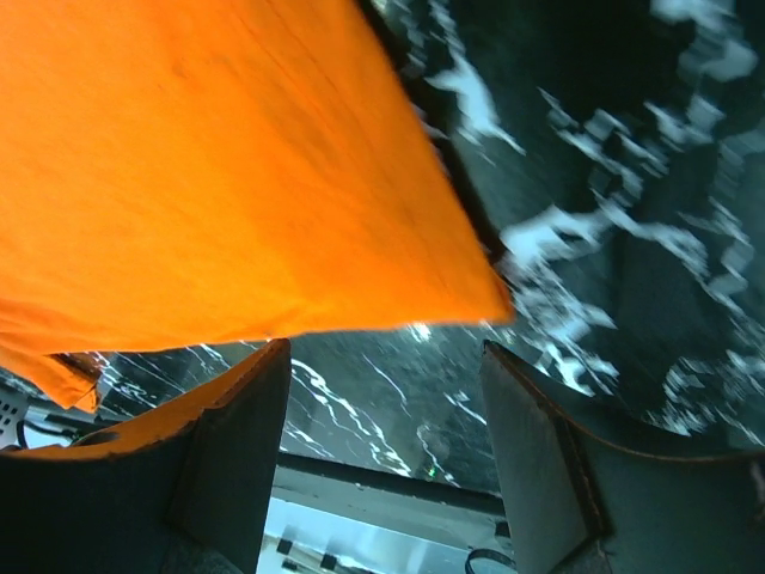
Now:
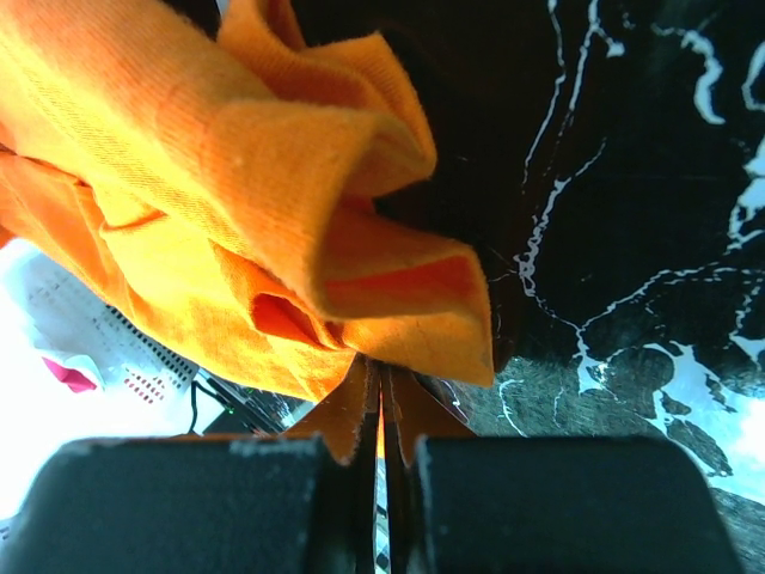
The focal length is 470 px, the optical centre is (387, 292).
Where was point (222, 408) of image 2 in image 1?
[67, 441]
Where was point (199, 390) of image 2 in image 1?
[28, 429]
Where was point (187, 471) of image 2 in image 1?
on the gripper
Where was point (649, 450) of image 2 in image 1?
on the gripper
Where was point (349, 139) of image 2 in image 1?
out of view
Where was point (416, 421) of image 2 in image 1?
on the gripper
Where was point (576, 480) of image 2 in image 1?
on the gripper
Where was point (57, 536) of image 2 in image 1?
on the gripper
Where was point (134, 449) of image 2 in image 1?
on the gripper
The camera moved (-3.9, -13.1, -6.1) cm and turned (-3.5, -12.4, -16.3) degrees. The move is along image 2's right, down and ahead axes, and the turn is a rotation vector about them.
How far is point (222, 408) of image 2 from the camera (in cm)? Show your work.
Same point in image 1: (67, 441)
Lens distortion: small
Corrected for the turn = (67, 441) rotated by (3.5, 12.4, 16.3) degrees = (180, 325)
Shift in y = 325 − 408 = -83 px
Pixels from centre = 325 − 292 = 33 px
Depth = (focal length × move down − pixels from centre × move ahead) / shift = (470 × (-13.1) − 33 × (-6.1)) / (-83) = (-6157 − (-201.3)) / (-83) = -5955.7 / (-83) = 71.8 cm
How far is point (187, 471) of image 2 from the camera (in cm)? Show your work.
Same point in image 1: it moves with the camera, so can't triangulate
Estimated depth ≈ 3.3 cm
